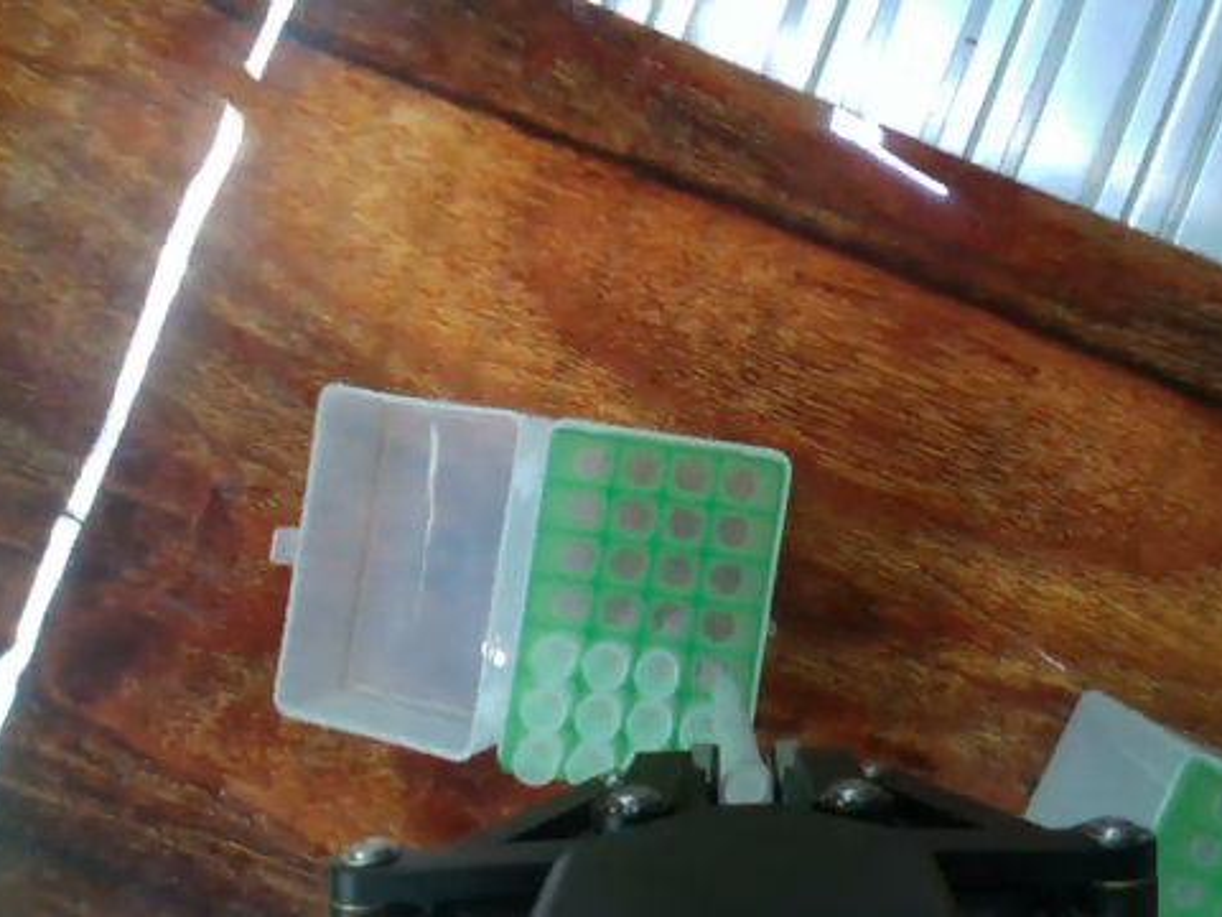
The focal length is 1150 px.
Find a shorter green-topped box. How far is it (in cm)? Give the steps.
Position in the image: (533, 556)
Opposite edges: (498, 745), (545, 419)
Span in pixels = √((545 - 498)² + (745 - 419)²) = 329 px
True span ≈ 11.7 cm
Distance = focal length · true span / span in pixels = 1150 · 11.7 / 329 = 40.9 cm
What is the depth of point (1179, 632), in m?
0.55
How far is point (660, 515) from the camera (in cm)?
39.9
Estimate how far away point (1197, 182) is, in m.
0.54
